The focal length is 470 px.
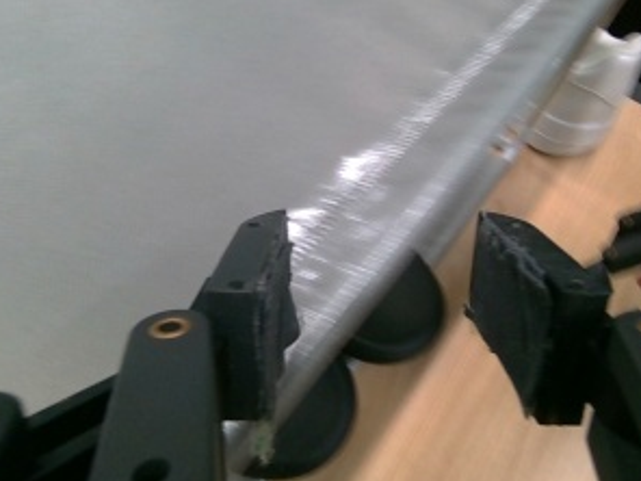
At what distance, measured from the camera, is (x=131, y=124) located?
18.4 cm

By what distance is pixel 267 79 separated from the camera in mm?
194

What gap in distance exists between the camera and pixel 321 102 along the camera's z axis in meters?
0.188

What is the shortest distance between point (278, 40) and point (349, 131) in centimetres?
5.7

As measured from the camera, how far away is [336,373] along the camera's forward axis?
0.893 ft

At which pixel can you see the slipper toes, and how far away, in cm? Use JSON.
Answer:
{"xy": [397, 313], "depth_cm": 29.3}

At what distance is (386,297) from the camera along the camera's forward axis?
0.978ft

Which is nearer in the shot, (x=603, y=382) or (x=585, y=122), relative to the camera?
(x=603, y=382)

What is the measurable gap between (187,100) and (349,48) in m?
0.071

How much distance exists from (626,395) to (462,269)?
0.299 meters

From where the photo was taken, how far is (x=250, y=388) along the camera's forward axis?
8.0 cm

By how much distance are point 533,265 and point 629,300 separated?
1.114 ft

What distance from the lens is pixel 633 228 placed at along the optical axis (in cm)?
25.2

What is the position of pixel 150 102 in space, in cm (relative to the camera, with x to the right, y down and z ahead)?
(-6.7, -5.4, 18.8)

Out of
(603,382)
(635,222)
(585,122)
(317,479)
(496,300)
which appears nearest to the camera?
(603,382)

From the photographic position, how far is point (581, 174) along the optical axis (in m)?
0.413

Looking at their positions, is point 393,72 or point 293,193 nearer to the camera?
point 293,193

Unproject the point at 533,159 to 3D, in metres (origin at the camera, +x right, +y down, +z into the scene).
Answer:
(0.193, -0.073, 0.417)
